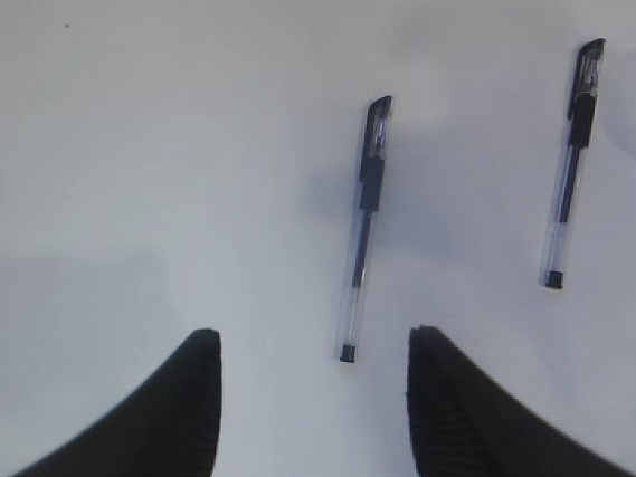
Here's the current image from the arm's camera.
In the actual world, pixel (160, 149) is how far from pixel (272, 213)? I get 7.5 cm.
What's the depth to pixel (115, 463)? It's 7.1 cm away.
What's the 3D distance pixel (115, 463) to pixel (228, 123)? Approximately 26.5 cm.
